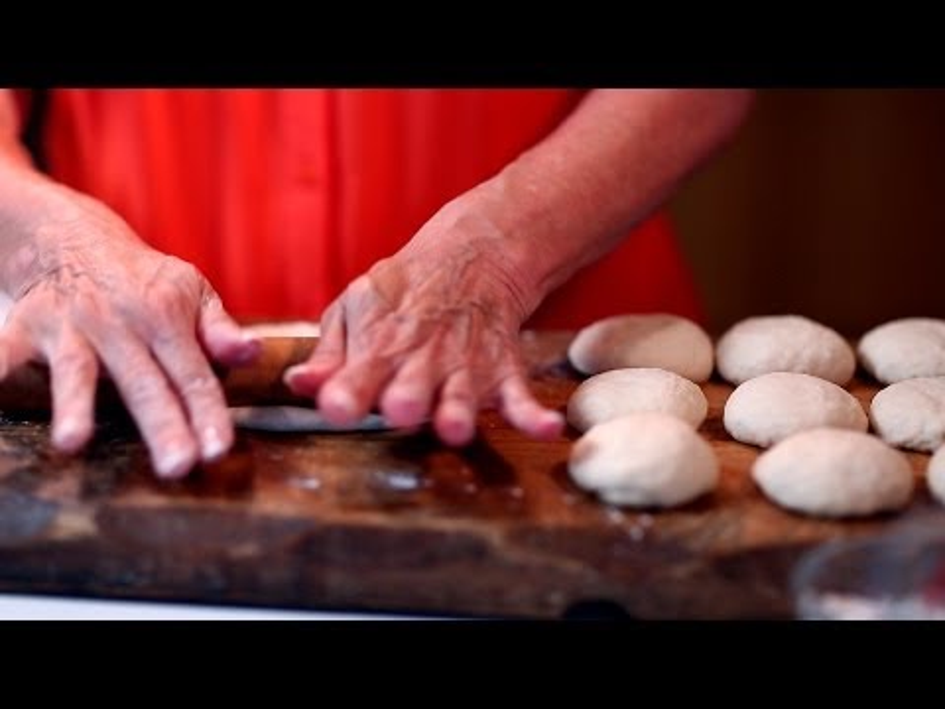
Prompt: longest dimension the round dough ball seen at (x=835, y=473)
No need to be exact. Write numbers in words.
Response: sixty-three millimetres

Prompt: How far does the flattened dough disc seen at (x=298, y=420) sit from the round dough ball seen at (x=835, y=473)? No need to be exact. Write numbers in words.
Response: two hundred twenty-eight millimetres

